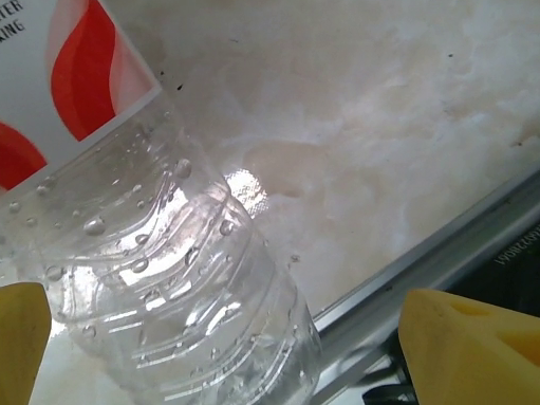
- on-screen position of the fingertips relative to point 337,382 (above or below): above
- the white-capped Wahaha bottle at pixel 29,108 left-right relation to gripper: left
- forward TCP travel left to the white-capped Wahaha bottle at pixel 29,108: 0.011 m
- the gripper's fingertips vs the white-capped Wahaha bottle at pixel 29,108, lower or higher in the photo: lower
